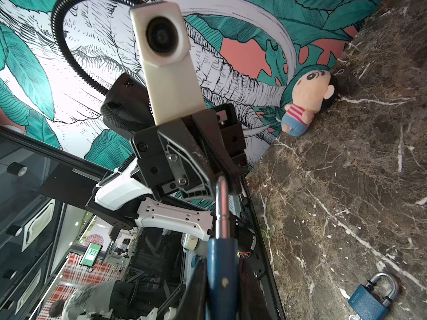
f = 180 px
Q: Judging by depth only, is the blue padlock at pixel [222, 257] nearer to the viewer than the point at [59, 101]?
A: Yes
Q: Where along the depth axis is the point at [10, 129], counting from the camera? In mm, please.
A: 667 mm
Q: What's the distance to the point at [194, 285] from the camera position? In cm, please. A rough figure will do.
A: 7 cm
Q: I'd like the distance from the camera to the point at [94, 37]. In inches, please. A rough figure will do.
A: 21 in
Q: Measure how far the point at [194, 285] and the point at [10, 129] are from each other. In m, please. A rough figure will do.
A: 0.94 m
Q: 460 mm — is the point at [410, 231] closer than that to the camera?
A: Yes
